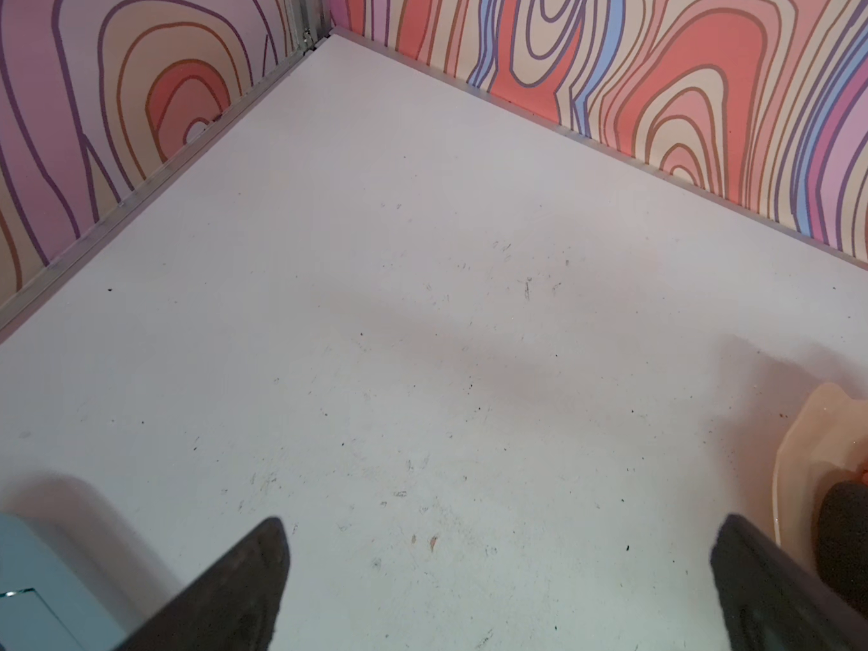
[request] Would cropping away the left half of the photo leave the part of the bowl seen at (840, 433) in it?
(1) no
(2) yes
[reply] (2)
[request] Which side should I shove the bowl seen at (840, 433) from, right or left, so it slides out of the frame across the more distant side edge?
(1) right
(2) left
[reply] (1)
